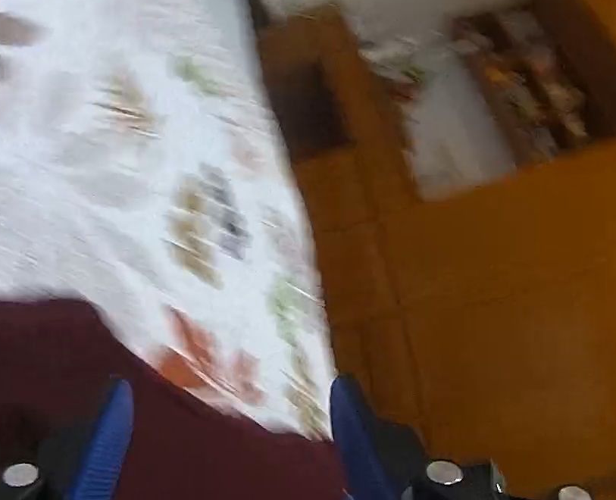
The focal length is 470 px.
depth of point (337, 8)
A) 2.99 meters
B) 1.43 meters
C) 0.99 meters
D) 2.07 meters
D)
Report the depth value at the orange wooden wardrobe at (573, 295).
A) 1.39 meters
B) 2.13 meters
A)
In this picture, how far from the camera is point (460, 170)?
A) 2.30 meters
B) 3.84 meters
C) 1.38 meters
A)
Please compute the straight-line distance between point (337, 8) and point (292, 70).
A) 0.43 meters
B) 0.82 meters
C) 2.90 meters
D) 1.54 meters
A)
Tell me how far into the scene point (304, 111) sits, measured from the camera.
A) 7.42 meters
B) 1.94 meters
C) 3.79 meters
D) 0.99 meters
B)
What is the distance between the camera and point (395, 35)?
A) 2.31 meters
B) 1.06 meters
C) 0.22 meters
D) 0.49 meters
A)
